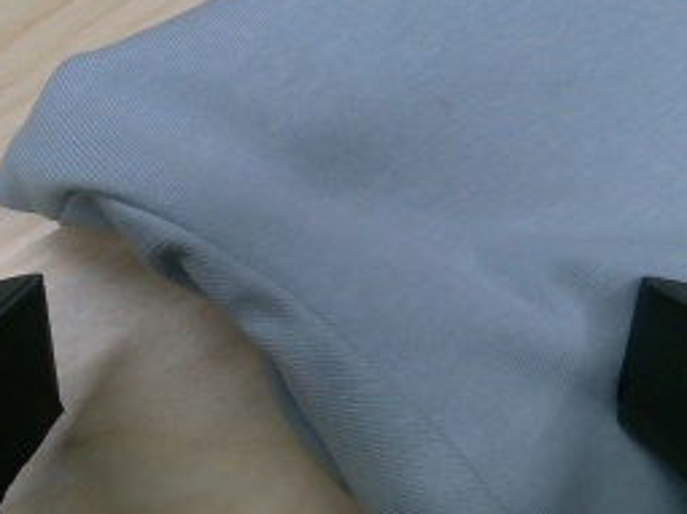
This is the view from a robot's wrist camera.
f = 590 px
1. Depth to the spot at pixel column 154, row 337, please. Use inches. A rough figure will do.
Looks like 4 inches.
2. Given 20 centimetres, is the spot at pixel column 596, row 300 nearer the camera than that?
yes
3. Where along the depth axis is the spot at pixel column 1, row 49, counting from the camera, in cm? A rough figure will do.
12 centimetres, roughly.
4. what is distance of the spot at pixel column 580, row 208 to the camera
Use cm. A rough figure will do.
Maybe 10 centimetres.
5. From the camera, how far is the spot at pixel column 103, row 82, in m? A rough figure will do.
The depth is 0.09 metres.
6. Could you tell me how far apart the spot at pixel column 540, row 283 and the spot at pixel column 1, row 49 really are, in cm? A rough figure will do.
The distance is about 12 centimetres.
